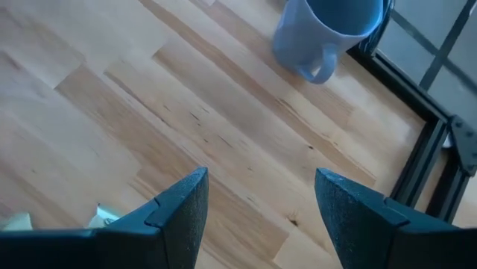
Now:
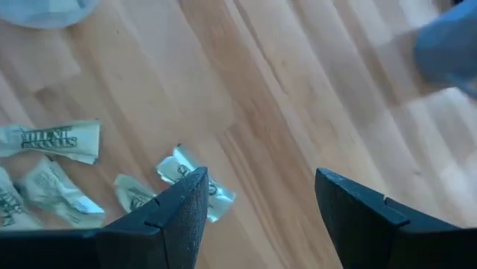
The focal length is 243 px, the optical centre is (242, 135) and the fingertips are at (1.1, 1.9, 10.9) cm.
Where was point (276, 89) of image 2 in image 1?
[166, 129]
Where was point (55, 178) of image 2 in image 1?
out of view
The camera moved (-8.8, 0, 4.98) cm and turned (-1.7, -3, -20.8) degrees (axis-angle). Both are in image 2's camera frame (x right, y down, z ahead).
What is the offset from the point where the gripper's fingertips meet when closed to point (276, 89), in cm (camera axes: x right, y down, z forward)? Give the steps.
Same point in image 1: (166, 129)
Lens distortion: small
With the camera's turn undone = (166, 129) rotated by (1.7, 3, 20.8) degrees = (188, 98)
Parallax in x = 188 - 276 = -88 px
Pixels from centre = 188 - 242 = -54 px
Depth = (focal length × move right - pixels from centre × move ahead) / parallax = (243 × (-8.8) - (-54) × 4.98) / (-88) = (-2138.4 - (-268.92)) / (-88) = -1869.48 / (-88) = 21.2 cm
Right of the camera = (x - centre x) × depth / focal length = (276 - 242) × 21.2 / 243 = 3.0 cm
Down from the camera = (y - centre y) × depth / focal length = (89 - 135) × 21.2 / 243 = -4.0 cm
From the fingertips = (right, down, depth) - fingertips = (3.0, -4.0, 21.2) - (1.1, 1.9, 10.9) = (1.9, -5.9, 10.3) cm
Is that point where the fingertips would close? no
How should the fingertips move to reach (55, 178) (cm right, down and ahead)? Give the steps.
Same point in image 1: out of view, so can't triangulate
Estimated depth ≈ 16.0 cm
Right of the camera ≈ -12.5 cm
Down from the camera ≈ 2.9 cm
From the fingertips = (right, down, depth) - fingertips = (-12.5, 2.9, 16.0) - (1.1, 1.9, 10.9) = (-13.6, 1.0, 5.1) cm
Is that point where the fingertips would close? no
